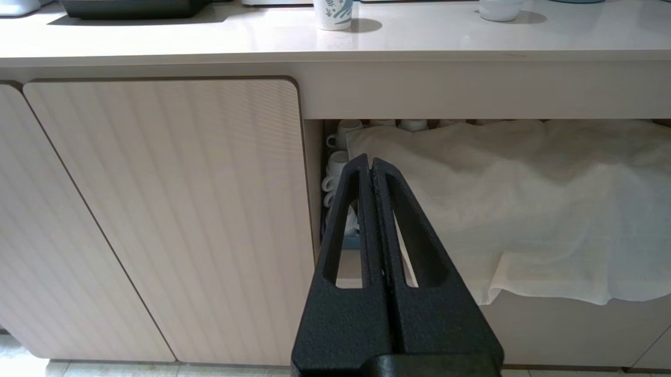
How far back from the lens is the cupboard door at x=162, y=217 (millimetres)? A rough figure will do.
726 millimetres
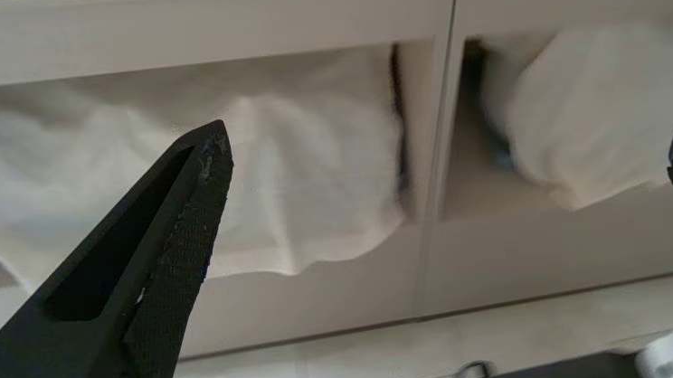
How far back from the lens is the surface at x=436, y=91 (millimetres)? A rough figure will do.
712 millimetres
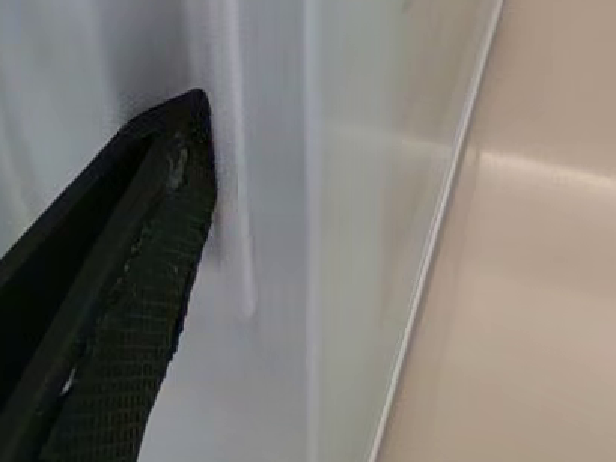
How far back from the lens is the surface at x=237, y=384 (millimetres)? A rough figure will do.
174 millimetres
